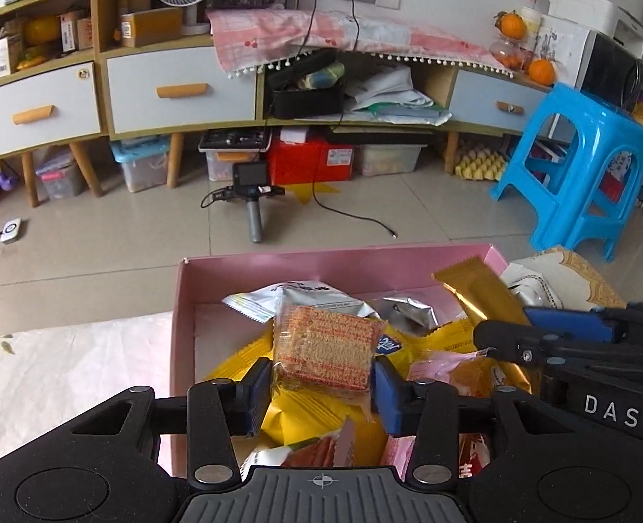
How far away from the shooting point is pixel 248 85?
2.695 ft

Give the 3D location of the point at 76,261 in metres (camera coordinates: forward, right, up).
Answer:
(0.742, -0.574, 0.006)

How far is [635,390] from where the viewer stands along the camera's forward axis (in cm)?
7.6

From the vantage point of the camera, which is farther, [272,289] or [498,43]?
[498,43]

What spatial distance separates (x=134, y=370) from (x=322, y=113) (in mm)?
836

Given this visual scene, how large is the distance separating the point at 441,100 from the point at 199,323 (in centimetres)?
101.2

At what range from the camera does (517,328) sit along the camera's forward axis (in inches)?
5.91

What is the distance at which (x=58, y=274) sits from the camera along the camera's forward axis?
70.4 centimetres

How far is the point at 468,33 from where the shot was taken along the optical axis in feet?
3.553

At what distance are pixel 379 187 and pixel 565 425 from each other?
3.458ft

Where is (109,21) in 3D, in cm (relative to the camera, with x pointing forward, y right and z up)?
(65.8, -51.3, 58.7)

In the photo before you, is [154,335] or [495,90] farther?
[495,90]

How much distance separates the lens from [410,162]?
114.3 cm

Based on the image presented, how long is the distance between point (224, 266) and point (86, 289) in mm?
626

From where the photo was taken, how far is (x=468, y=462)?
14.3cm

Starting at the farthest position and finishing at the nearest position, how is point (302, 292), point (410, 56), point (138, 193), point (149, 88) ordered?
point (138, 193) → point (410, 56) → point (149, 88) → point (302, 292)

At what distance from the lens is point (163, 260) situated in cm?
77.9
